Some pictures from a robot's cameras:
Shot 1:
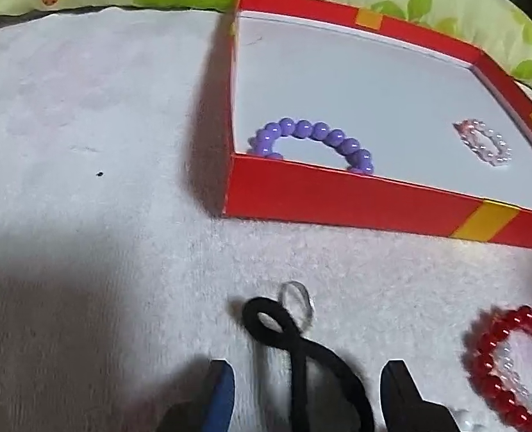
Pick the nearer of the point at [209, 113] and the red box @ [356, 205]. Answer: The red box @ [356, 205]
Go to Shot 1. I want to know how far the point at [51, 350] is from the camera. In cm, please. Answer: About 11.6 cm
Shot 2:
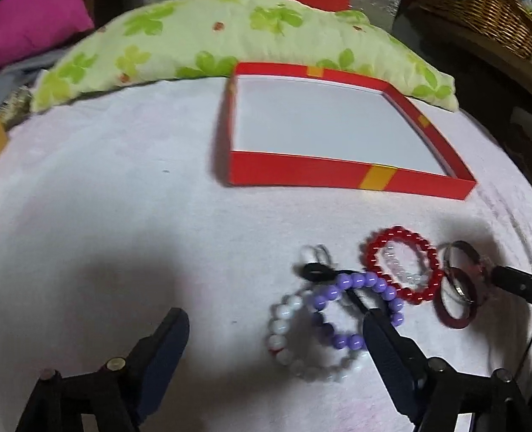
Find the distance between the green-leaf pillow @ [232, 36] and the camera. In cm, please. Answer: About 34.9 cm
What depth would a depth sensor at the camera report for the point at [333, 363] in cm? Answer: About 13.1 cm
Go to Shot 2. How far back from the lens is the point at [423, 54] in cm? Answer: About 81.8 cm
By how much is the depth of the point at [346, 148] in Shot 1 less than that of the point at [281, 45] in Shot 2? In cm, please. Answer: 16.5 cm
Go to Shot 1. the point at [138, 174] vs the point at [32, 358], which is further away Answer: The point at [138, 174]
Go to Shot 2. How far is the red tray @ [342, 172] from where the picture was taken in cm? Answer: About 20.4 cm
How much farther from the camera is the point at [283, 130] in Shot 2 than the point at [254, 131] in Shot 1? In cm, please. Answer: 6.4 cm
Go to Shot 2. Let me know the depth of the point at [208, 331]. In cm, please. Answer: About 13.9 cm
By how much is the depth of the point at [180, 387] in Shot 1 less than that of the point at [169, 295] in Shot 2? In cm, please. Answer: 3.2 cm
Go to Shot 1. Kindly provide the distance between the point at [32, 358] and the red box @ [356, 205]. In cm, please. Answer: About 14.0 cm
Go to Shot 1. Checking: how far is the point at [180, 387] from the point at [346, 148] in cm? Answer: About 14.2 cm
